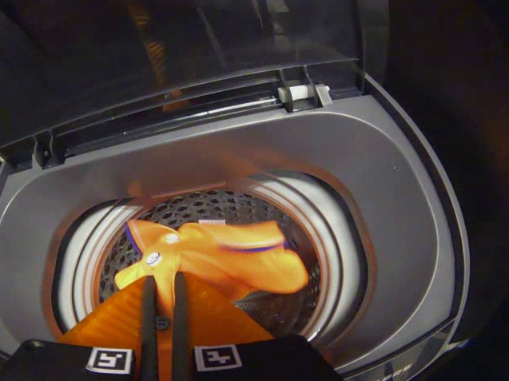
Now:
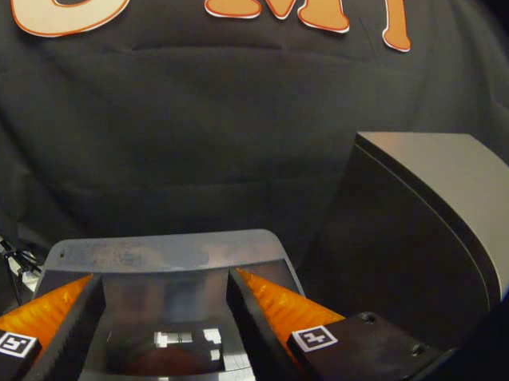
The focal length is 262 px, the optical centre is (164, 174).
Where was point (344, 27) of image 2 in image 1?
out of view
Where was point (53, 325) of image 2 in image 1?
on the gripper
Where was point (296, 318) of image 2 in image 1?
on the gripper
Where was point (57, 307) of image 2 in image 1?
on the gripper
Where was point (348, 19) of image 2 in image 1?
out of view
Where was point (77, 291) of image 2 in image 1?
on the gripper
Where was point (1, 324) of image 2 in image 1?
on the gripper
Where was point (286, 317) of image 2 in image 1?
on the gripper
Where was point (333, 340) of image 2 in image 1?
on the gripper
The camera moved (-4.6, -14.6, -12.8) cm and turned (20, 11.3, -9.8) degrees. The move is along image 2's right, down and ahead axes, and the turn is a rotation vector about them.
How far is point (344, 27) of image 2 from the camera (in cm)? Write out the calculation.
In image 1: out of view, so can't triangulate
Depth by eye ≈ 41.9 cm
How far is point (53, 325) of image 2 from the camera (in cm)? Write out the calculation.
In image 1: it moves with the camera, so can't triangulate
Depth by eye ≈ 8.7 cm
